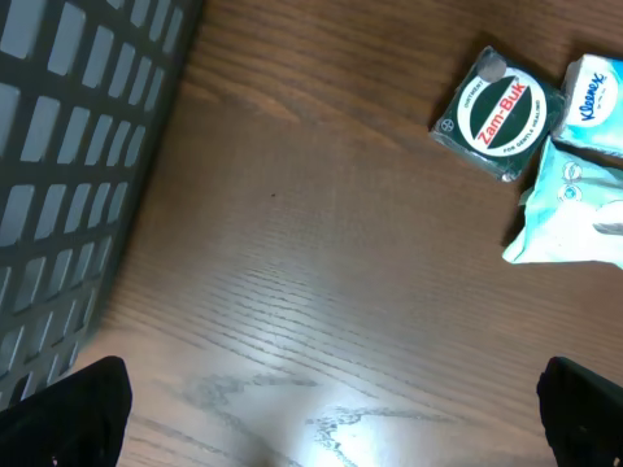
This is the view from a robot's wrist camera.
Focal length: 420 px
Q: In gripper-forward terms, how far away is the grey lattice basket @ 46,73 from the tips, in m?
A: 0.094 metres
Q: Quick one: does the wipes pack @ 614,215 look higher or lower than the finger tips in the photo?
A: Higher
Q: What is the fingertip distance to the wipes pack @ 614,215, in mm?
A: 244 millimetres
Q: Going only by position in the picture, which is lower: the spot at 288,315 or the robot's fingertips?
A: The robot's fingertips
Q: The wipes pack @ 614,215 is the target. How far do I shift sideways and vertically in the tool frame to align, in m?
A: Right by 0.176 metres / down by 0.031 metres
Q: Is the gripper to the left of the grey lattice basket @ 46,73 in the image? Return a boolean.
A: False
